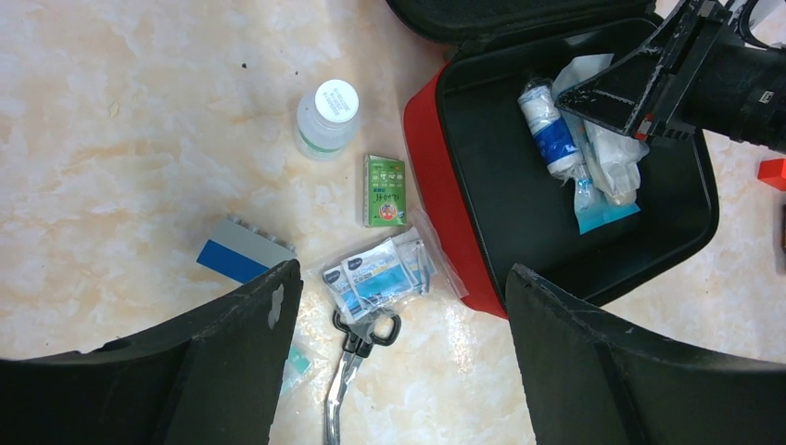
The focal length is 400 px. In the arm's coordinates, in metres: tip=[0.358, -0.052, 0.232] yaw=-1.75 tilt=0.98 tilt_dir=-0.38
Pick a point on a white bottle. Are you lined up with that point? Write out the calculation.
White bottle: at (328, 120)
Where the gripper would land, going straight down: (331, 262)
Error right in the picture ≈ -0.016 m
Error up in the picture ≈ 0.094 m
Picture right, in the arm's axes = (cos(yaw), sin(yaw)) = (cos(-1.75), sin(-1.75)) = (-0.178, -0.984)
Picture up, in the arm's axes = (-sin(yaw), cos(yaw)) = (0.984, -0.178)
Move = error right * picture right + error up * picture up = -0.016 * (-0.178, -0.984) + 0.094 * (0.984, -0.178) = (0.095, -0.001) m
Target = tip + move = (0.358, -0.052) + (0.095, -0.001) = (0.453, -0.053) m
Length of the move = sqrt(0.095^2 + (-0.001)^2) = 0.095 m
Lined up (within 0.02 m)? 0.095 >= 0.02, so no
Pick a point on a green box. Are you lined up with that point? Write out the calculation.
Green box: at (386, 176)
Where the gripper would land, going straight down: (331, 262)
Error right in the picture ≈ 0.043 m
Error up in the picture ≈ 0.075 m
Picture right, in the arm's axes = (cos(yaw), sin(yaw)) = (cos(-1.75), sin(-1.75)) = (-0.178, -0.984)
Picture up, in the arm's axes = (-sin(yaw), cos(yaw)) = (0.984, -0.178)
Move = error right * picture right + error up * picture up = 0.043 * (-0.178, -0.984) + 0.075 * (0.984, -0.178) = (0.066, -0.056) m
Target = tip + move = (0.358, -0.052) + (0.066, -0.056) = (0.424, -0.108) m
Length of the move = sqrt(0.066^2 + (-0.056)^2) = 0.087 m
Lined up (within 0.02 m)? 0.087 >= 0.02, so no
